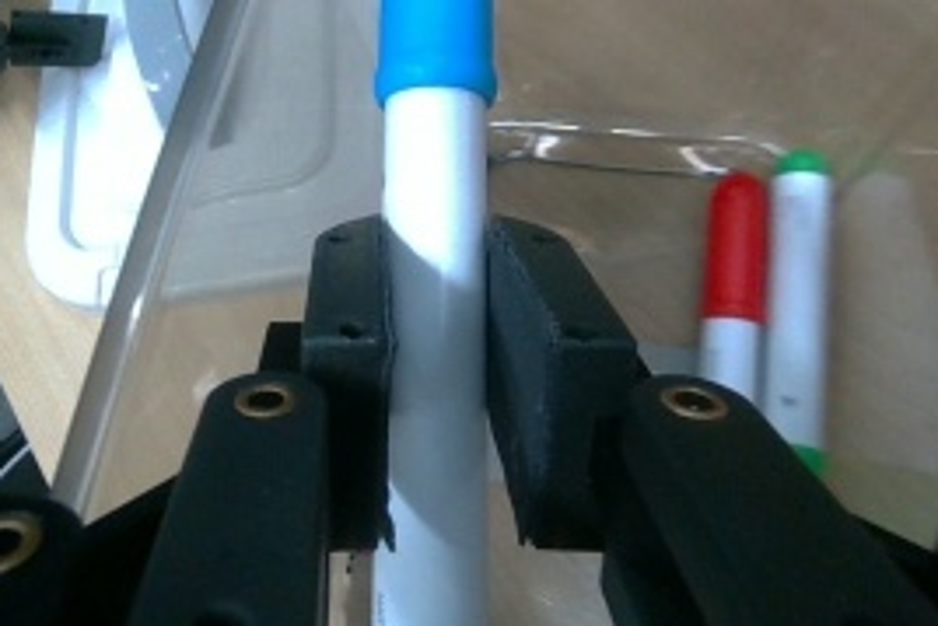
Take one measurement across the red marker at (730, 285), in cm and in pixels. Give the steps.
Actual size ≈ 1.6 cm
Opposite edges: (706, 284), (765, 287)
Size in the image = √((765 − 706)² + (287 − 284)²) = 59 px
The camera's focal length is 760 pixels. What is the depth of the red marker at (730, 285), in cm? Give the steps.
Distance from the camera = focal length × actual size / size in the image = 760 × 1.6 / 59 = 20.6 cm
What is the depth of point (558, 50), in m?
0.282
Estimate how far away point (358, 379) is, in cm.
7.8
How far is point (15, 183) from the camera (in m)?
0.341
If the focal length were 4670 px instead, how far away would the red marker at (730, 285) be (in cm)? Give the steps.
Distance from the camera = focal length × actual size / size in the image = 4670 × 1.6 / 59 = 126.6 cm
